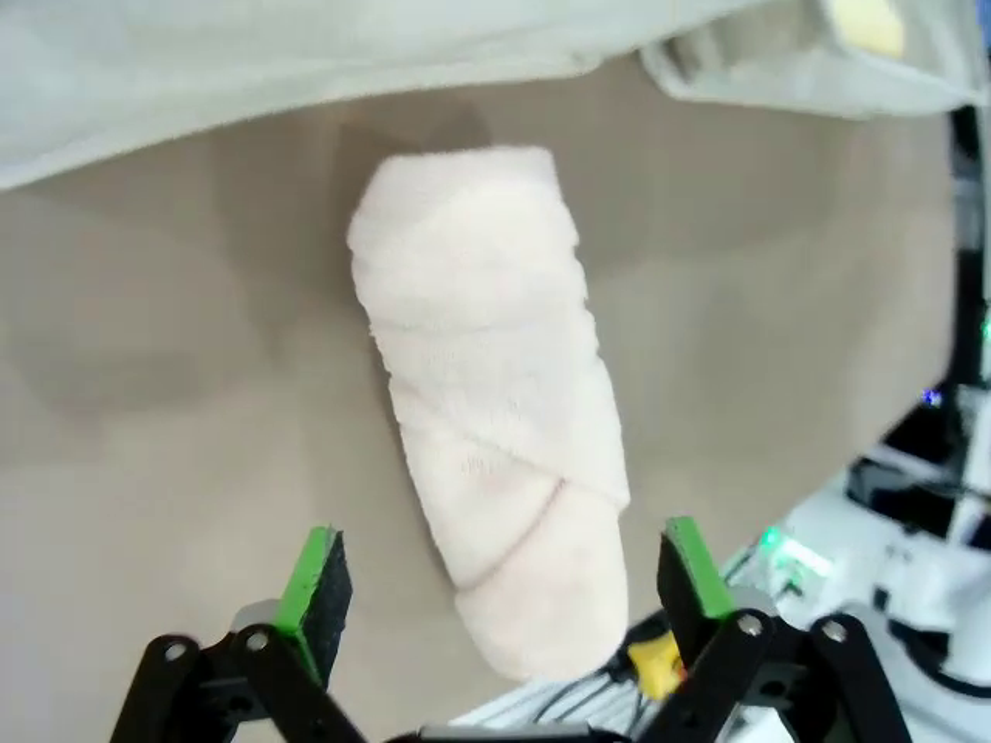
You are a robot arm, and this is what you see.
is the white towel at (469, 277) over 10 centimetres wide No.
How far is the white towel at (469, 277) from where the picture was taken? That's 168 millimetres.
